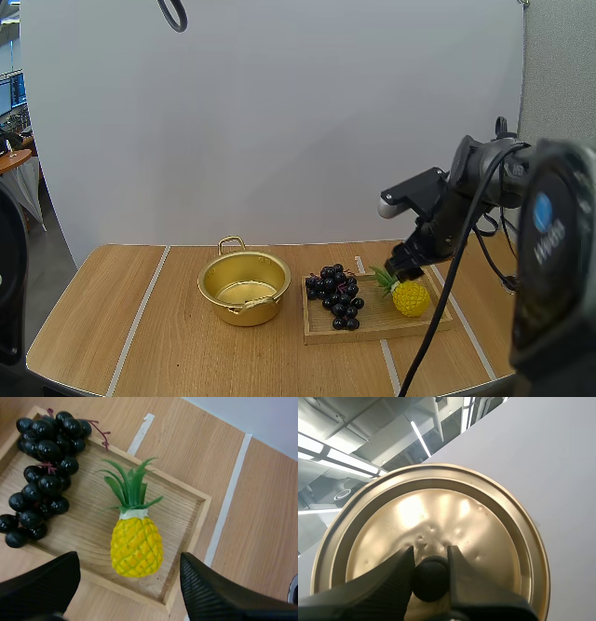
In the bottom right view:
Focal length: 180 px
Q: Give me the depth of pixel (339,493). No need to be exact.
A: I'd say 10 ft.
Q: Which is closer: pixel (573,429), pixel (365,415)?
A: Pixel (573,429) is nearer.
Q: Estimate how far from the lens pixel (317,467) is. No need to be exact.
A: 8 ft or so.
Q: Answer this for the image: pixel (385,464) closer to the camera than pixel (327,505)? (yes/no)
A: no
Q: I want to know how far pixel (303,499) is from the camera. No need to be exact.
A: The depth is 9 ft.
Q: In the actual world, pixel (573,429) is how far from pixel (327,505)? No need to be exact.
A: It's about 11 ft.
